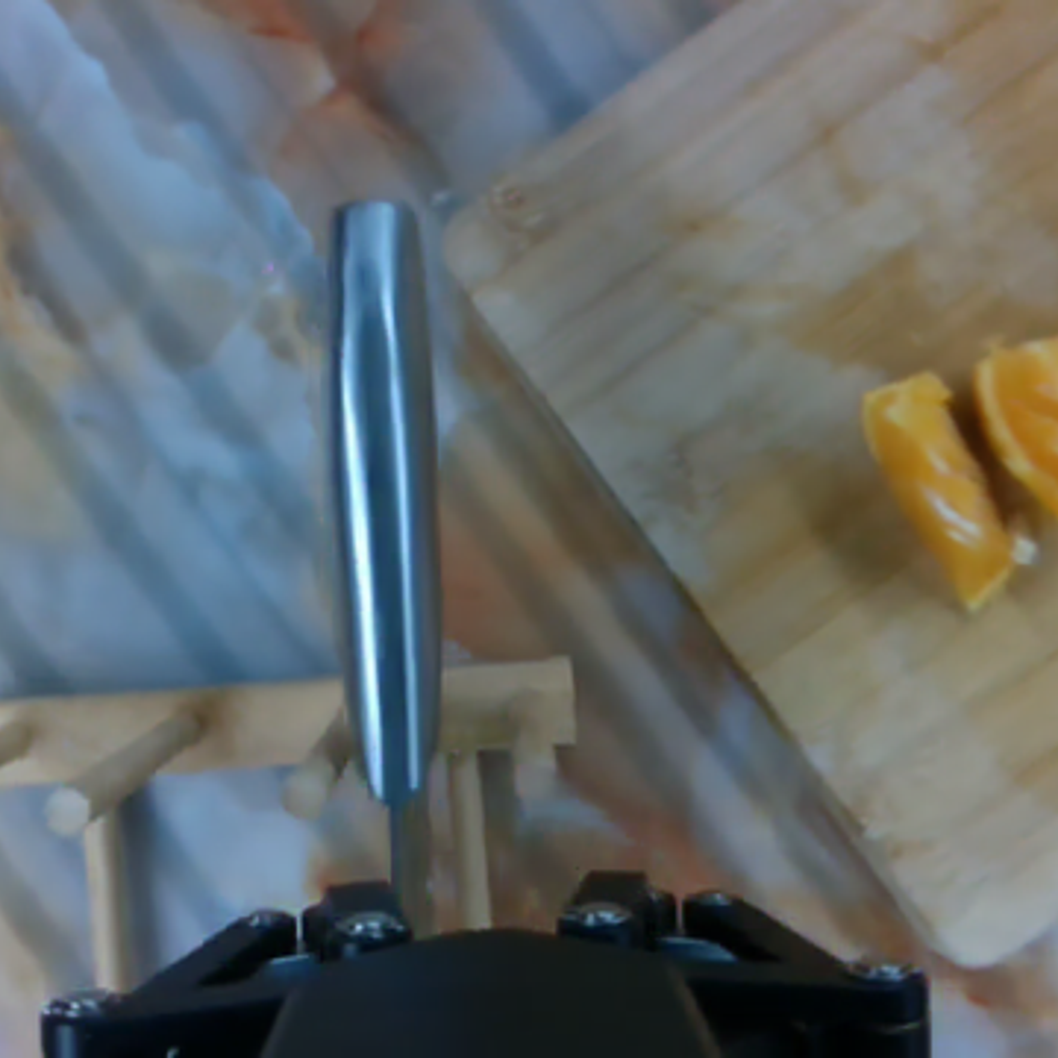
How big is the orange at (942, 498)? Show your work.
Real span ≈ 5.9 cm
Endpoints: (894, 382), (986, 601)
Span in the image = √((986 − 894)² + (601 − 382)²) = 238 px
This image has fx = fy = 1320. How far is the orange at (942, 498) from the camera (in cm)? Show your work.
Distance = focal length × real span ÷ span in the image = 1320 × 5.9 ÷ 238 = 32.7 cm
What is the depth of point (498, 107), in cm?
34.2
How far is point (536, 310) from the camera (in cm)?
32.8
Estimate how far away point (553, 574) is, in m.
0.347
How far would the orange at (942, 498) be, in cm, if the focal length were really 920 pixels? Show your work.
Distance = focal length × real span ÷ span in the image = 920 × 5.9 ÷ 238 = 22.8 cm
